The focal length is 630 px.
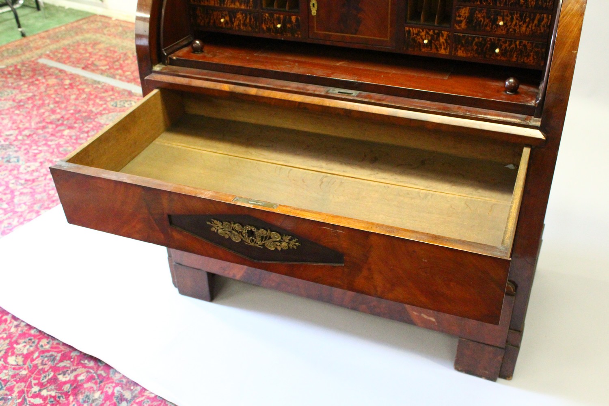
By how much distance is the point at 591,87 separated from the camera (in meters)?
2.68

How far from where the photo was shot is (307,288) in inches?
67.4

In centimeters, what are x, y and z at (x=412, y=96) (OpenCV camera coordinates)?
(25, -25, 148)

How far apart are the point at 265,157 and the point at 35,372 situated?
0.84 metres

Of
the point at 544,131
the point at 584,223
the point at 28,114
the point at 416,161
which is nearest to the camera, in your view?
the point at 544,131

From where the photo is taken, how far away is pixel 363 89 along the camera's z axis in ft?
5.00

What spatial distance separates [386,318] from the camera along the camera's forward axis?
178 centimetres

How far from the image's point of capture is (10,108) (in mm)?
3109

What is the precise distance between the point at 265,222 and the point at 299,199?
0.89ft

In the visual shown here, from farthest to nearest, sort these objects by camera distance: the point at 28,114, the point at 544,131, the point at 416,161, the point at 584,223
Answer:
the point at 28,114 > the point at 584,223 > the point at 416,161 > the point at 544,131

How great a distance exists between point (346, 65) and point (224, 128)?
1.35 feet

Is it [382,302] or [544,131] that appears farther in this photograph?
[382,302]

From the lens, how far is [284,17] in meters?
1.65

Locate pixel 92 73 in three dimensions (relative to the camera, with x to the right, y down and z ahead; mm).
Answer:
(-1158, -707, 3445)

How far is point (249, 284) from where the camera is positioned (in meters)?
1.92

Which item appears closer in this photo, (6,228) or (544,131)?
(544,131)

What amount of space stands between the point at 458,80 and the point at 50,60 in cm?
282

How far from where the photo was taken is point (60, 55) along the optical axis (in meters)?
3.65

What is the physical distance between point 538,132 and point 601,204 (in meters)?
1.03

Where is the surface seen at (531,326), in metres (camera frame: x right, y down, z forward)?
(0.64, 0.35, 1.77)

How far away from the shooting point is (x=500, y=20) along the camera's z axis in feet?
4.70

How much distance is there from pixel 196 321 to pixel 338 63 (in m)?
0.82

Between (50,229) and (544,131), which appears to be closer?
(544,131)
